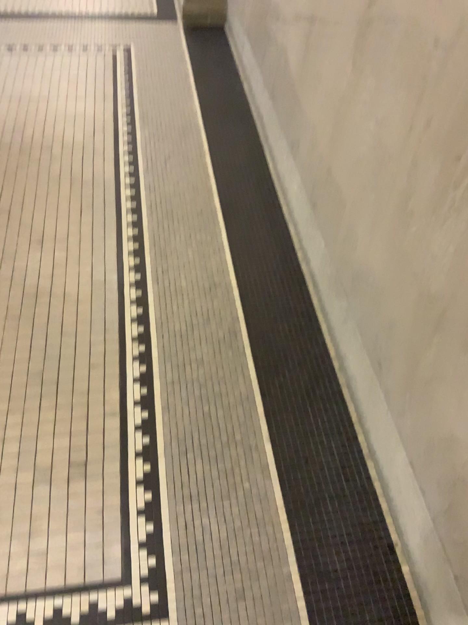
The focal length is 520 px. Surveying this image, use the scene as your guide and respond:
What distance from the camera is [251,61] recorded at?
254cm

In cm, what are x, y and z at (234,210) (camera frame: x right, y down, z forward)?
(0, -42, 214)

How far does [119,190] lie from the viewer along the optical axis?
2172 millimetres

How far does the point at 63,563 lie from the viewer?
125 cm

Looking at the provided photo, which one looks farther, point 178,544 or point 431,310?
point 178,544

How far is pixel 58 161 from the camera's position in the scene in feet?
7.44

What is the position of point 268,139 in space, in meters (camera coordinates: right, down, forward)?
(0.15, -0.77, 2.32)

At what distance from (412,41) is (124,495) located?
127 centimetres

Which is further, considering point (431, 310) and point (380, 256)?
point (380, 256)

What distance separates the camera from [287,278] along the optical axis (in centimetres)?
193

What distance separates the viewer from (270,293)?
1874mm

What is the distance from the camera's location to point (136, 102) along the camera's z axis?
8.58 ft

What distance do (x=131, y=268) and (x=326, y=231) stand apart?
2.35 ft

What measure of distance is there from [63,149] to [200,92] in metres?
0.82

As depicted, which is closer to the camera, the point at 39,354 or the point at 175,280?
the point at 39,354

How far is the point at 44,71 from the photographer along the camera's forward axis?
275 cm

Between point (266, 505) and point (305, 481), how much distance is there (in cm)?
13

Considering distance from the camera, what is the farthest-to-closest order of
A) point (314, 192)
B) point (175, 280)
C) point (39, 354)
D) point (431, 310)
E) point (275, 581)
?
point (175, 280), point (314, 192), point (39, 354), point (275, 581), point (431, 310)

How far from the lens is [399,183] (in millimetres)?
1170

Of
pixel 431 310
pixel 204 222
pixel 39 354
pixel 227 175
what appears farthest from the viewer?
pixel 227 175

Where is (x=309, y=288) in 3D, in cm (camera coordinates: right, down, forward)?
(27, -8, 189)

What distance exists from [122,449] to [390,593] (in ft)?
2.56

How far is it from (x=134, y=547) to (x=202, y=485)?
227mm
